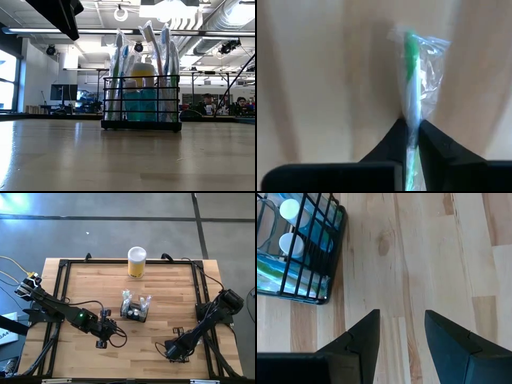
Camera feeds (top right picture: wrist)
The distance of pixel (283,85) from the green-and-white toothbrush near (413,69) is about 65 mm.
Of the pair the green-and-white toothbrush near (413,69) and pixel (505,163), the one farther out is the green-and-white toothbrush near (413,69).
Pixel (483,134) sits 94 mm from the camera.
The distance from the camera to pixel (261,50) comes out to 80 mm.
